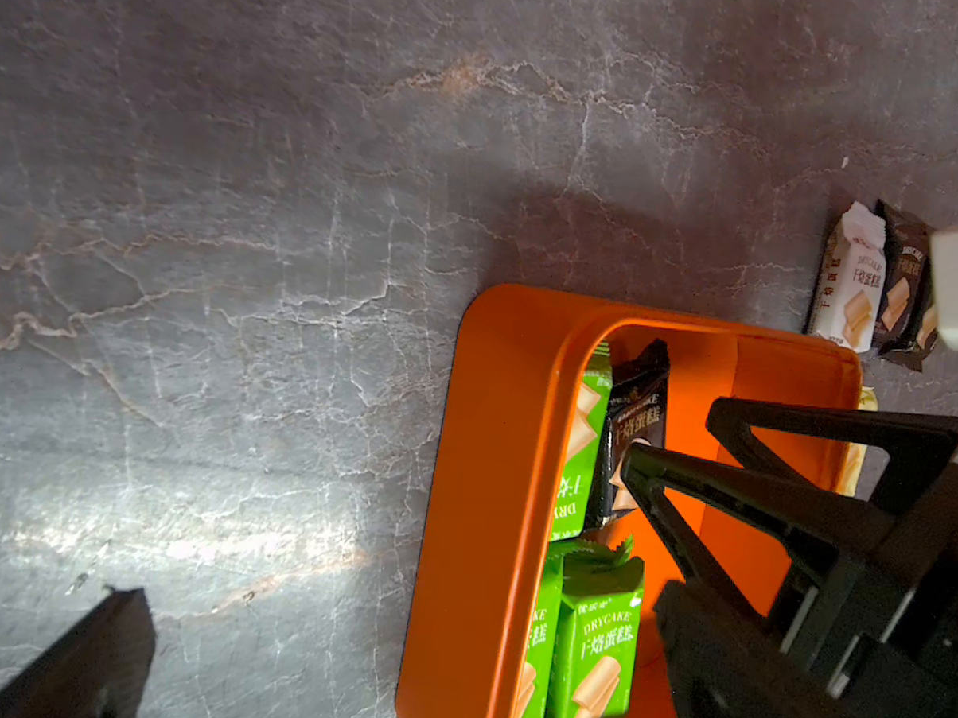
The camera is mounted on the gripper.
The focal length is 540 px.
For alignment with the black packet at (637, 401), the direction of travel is right.
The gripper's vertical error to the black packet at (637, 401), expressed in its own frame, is 4.3 cm down.
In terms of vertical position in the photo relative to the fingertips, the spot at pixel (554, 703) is further down.
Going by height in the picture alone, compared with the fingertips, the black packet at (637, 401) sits higher.
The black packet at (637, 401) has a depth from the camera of 22.1 cm.
